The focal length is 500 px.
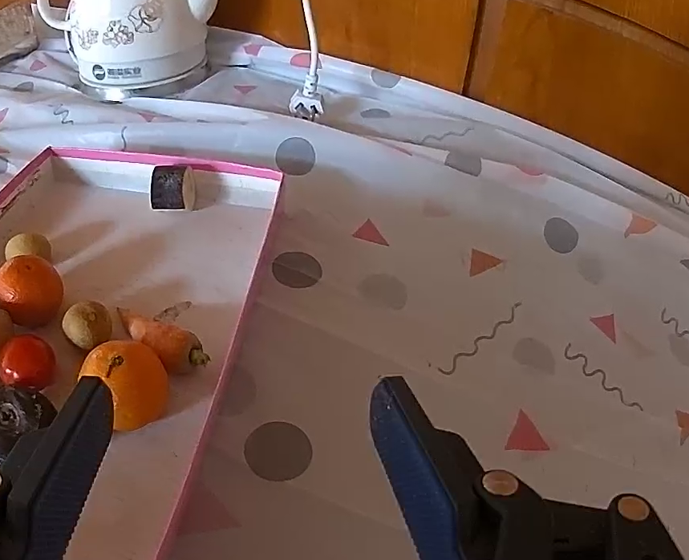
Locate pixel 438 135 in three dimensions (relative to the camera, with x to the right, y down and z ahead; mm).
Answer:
(92, -132, 447)

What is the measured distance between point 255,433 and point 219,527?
1.93 inches

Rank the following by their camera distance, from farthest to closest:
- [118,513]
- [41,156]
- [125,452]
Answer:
1. [41,156]
2. [125,452]
3. [118,513]

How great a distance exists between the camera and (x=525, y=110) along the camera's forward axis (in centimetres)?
46.9

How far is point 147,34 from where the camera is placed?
16.13 inches

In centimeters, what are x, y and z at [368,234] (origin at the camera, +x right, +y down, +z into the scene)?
(1.7, -3.1, 33.8)

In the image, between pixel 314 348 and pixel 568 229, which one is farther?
pixel 568 229

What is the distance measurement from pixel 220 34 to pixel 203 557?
545 millimetres

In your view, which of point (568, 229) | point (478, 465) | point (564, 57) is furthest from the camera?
point (564, 57)

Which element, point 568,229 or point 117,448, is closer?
point 117,448

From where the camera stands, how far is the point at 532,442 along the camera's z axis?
0.798 ft

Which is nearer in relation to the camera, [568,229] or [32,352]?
[32,352]

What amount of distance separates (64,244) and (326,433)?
0.669 ft

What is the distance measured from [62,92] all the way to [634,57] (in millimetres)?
602

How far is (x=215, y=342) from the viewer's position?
0.249 meters

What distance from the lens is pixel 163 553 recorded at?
150 millimetres

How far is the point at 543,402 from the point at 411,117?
1.010 feet

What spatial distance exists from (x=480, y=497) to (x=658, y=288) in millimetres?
360

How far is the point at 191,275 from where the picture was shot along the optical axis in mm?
279

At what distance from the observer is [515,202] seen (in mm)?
377

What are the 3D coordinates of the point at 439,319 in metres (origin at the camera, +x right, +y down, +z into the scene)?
(0.058, 0.024, 0.295)

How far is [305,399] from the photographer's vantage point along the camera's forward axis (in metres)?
0.238

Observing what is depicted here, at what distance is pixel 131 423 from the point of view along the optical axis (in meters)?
0.190
